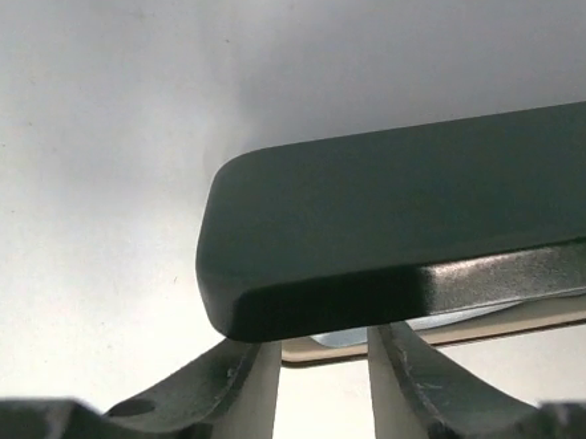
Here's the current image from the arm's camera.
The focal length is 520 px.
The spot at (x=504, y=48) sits 161 mm from the camera.
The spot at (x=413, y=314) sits 101 mm from the camera.
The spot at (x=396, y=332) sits 111 mm from the camera.
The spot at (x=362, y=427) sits 218 mm from the camera.
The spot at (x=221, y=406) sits 74 mm from the camera.
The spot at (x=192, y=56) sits 161 mm from the camera.
